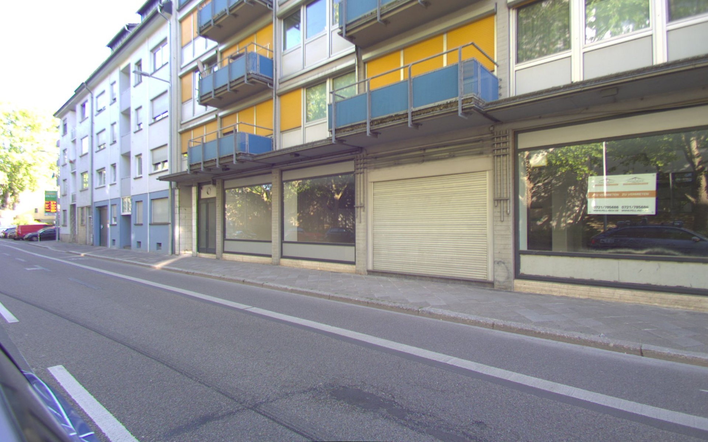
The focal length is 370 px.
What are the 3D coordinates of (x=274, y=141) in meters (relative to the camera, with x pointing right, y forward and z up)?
(-2.65, 13.10, 2.71)

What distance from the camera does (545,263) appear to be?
7441mm

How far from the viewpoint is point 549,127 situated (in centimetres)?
742

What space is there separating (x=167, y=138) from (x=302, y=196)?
7736 millimetres

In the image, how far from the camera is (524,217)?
26.2 ft

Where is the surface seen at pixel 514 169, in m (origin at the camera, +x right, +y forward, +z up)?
(3.52, 7.80, 1.03)

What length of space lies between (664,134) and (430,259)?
5.05 metres

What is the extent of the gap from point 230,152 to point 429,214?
7.30 m

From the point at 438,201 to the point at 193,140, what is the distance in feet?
44.1

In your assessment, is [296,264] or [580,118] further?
[296,264]

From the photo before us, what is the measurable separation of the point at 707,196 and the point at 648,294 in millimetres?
14246

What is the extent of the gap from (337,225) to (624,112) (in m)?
15.8

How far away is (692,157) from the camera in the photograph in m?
8.67

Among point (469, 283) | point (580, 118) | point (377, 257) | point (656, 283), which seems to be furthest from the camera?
point (377, 257)

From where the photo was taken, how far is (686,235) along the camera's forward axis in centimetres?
1631

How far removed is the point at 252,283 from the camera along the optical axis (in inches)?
396

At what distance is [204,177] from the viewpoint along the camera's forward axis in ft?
53.7

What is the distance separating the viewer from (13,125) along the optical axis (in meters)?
76.0

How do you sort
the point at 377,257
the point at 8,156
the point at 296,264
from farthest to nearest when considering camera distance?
1. the point at 8,156
2. the point at 296,264
3. the point at 377,257

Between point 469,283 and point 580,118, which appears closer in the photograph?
point 580,118

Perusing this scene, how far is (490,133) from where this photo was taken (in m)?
8.19

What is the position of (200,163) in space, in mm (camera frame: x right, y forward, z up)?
(-5721, 14200, 2119)

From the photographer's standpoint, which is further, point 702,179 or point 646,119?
point 702,179
